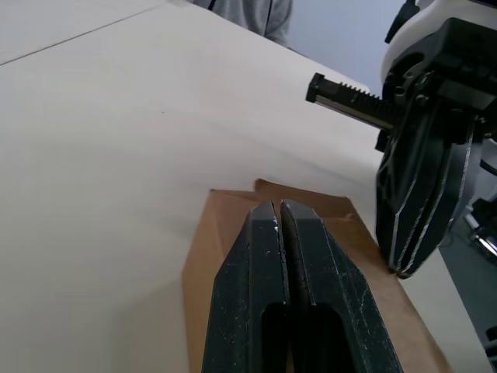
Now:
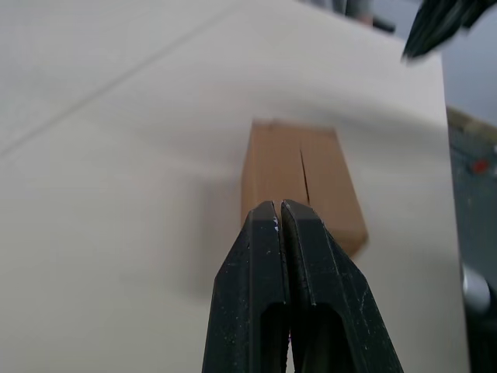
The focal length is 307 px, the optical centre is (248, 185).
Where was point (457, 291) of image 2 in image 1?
out of view
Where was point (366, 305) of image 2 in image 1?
on the gripper
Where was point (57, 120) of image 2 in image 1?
out of view
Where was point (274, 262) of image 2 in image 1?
on the gripper
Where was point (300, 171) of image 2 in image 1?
hidden
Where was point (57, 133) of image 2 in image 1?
out of view
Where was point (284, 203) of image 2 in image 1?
on the gripper
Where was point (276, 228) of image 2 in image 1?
on the gripper
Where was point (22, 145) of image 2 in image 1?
out of view
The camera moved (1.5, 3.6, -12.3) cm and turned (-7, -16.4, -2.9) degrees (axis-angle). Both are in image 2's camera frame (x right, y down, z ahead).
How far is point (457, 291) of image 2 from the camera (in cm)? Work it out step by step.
In image 1: out of view, so can't triangulate
Estimated depth ≈ 24.1 cm
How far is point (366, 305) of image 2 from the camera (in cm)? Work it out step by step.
In image 1: it moves with the camera, so can't triangulate
Estimated depth ≈ 5.8 cm
